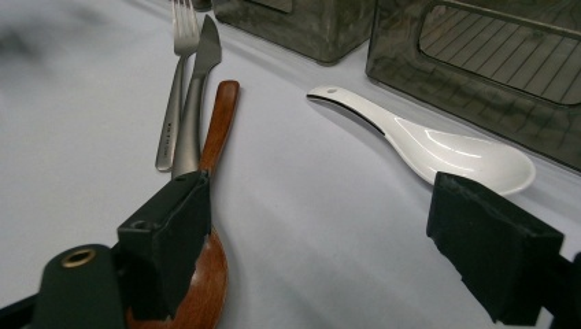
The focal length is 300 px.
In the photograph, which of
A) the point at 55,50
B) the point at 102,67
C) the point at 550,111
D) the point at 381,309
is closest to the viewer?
the point at 381,309

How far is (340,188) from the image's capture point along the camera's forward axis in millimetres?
156

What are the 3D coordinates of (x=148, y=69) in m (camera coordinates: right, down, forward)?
(-0.119, -0.080, 0.249)

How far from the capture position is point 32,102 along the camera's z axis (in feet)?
0.770

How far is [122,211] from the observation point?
0.158m

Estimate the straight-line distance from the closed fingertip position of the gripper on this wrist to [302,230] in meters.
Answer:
0.039

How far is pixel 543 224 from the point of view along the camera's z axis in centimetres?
6.1

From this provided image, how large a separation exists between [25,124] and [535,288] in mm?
295

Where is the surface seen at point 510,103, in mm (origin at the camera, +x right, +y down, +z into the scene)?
(114, -32, 153)

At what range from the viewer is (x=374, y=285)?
4.85 inches

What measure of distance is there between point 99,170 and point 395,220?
0.561 feet

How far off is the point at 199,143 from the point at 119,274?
4.97 inches

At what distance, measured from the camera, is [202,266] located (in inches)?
4.87

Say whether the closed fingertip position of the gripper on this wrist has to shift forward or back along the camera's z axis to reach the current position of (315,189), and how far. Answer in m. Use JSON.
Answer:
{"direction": "forward", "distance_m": 0.044}

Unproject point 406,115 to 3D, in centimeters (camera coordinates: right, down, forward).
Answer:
(7.3, -3.1, 18.7)

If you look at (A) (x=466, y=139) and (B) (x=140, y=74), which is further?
(B) (x=140, y=74)

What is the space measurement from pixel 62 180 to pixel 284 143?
13.5 centimetres

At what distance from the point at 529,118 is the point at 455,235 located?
0.375 feet

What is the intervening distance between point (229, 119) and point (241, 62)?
76 millimetres

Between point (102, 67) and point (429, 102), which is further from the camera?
point (102, 67)

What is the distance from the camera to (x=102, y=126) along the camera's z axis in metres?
0.206

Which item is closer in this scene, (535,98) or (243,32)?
(535,98)

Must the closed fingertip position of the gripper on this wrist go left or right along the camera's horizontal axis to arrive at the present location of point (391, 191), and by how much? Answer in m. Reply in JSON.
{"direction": "right", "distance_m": 0.043}

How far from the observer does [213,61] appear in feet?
0.799

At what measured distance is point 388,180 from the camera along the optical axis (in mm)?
156

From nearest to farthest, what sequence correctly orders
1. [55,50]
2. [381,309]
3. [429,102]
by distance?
[381,309], [429,102], [55,50]

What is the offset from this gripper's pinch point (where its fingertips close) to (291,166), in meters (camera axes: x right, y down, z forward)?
(-0.008, -0.005, 0.056)
